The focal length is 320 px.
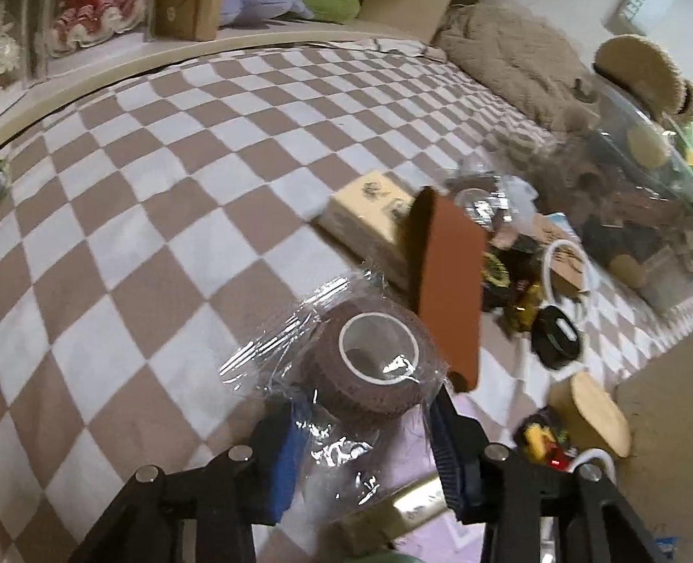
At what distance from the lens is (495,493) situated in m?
0.060

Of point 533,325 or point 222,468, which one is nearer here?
point 222,468

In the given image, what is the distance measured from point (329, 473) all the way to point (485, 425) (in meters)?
0.093

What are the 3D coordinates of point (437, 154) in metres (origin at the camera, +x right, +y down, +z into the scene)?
(0.098, -0.141, 0.326)

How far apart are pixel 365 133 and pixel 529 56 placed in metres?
0.713

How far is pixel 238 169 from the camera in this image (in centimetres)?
19.6

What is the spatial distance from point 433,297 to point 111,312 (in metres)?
0.148

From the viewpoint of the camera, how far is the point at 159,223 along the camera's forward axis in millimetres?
151

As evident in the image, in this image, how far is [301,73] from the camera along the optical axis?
335mm

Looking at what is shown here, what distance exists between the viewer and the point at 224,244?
6.21 inches

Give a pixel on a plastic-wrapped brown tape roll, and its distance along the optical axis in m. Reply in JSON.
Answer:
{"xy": [373, 363], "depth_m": 0.101}

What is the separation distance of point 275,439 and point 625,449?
24.2 cm

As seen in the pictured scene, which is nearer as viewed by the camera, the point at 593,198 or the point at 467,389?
the point at 467,389

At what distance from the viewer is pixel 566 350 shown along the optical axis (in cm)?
19.3

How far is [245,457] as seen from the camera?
7.2cm

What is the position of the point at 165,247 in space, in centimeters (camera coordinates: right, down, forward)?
(-9.1, -1.9, 14.4)

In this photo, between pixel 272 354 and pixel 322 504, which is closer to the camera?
pixel 322 504

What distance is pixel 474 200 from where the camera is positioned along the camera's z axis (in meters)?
0.221

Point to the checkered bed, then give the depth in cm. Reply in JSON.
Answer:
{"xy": [157, 211], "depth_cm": 15.5}
